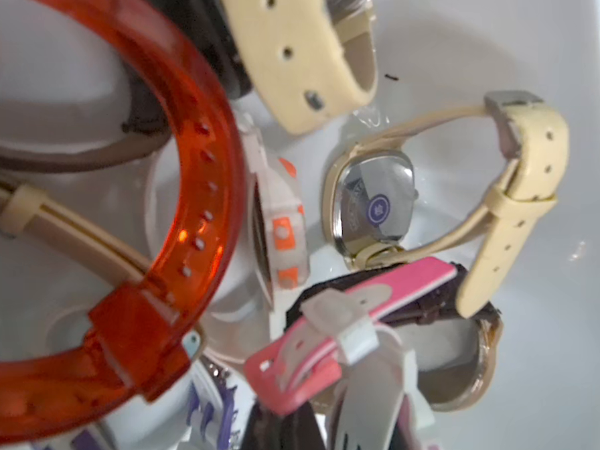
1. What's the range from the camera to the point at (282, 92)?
The distance from the camera to the point at (282, 92) is 6.6 centimetres.
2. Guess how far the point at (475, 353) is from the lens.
From where the picture was taken, the point at (475, 353) is about 15.0 centimetres away.
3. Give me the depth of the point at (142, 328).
Seen from the camera, the point at (142, 328) lies at a depth of 8.8 centimetres.
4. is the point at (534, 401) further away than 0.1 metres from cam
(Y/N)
Y
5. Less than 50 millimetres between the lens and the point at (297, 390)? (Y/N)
N
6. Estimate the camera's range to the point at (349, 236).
The camera is separated from the point at (349, 236) by 14.8 centimetres.
